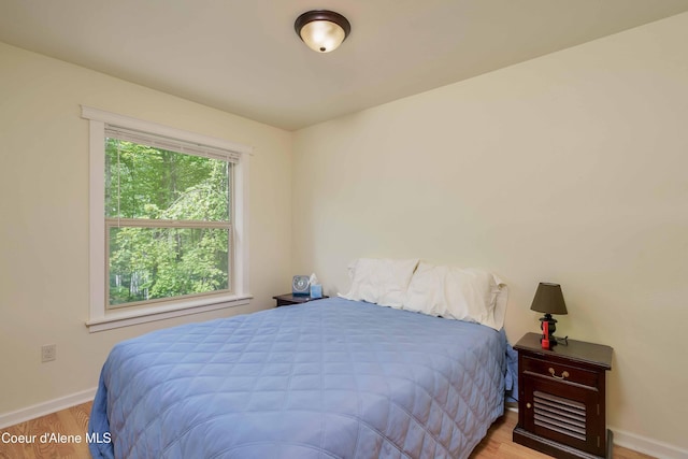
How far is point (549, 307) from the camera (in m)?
1.98
